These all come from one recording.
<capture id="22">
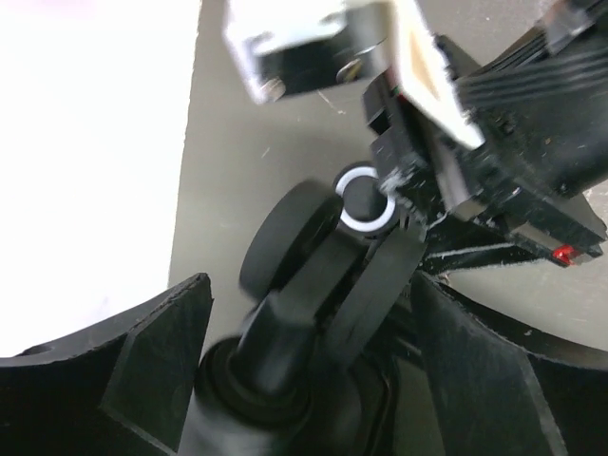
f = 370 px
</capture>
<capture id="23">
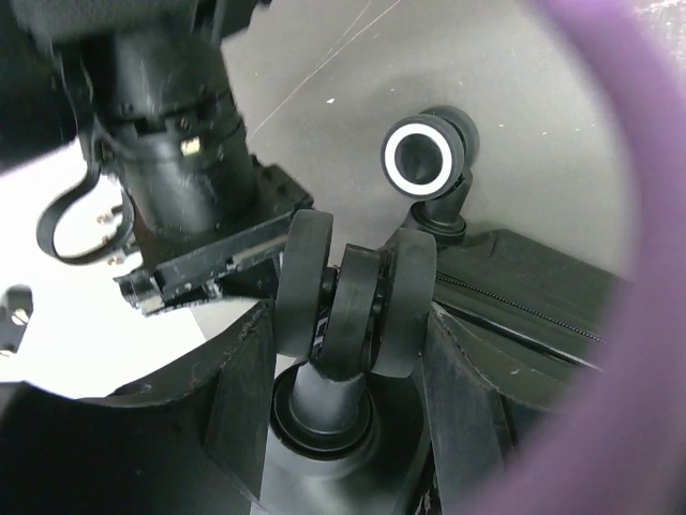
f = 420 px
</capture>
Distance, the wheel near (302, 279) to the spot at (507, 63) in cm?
21.7
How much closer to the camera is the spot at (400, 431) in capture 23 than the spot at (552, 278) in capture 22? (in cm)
7.5
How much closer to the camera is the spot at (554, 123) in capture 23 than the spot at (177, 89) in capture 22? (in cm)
8.0
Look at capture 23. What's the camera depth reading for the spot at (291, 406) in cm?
20.7
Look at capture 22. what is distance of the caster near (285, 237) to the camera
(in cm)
14.1
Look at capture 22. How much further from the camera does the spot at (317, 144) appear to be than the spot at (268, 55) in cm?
23.0
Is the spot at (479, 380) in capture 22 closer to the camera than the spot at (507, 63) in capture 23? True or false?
True
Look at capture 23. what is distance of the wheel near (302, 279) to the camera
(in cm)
13.4
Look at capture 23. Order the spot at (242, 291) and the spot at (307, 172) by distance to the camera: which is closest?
spot at (242, 291)
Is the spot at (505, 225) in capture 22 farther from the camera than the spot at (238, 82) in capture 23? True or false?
False
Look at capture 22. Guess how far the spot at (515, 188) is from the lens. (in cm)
10.3
